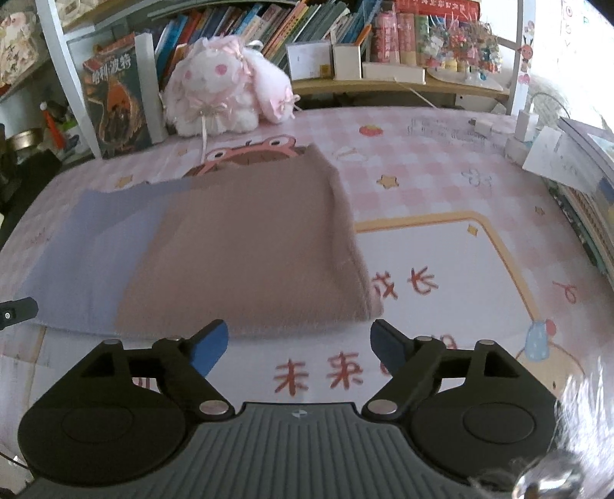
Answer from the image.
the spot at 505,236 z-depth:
9.4 inches
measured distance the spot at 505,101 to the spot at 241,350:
27.3 inches
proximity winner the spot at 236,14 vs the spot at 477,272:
the spot at 477,272
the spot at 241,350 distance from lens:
7.9 inches
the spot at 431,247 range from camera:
9.5 inches
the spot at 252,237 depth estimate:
10.1 inches
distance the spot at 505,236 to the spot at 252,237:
10.1 inches
